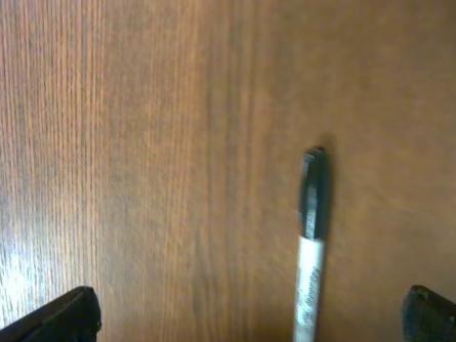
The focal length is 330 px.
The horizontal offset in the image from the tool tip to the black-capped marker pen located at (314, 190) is 0.03 m right.
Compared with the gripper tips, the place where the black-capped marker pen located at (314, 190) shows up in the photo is higher.
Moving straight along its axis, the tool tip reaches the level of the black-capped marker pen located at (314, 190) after 0.09 m.
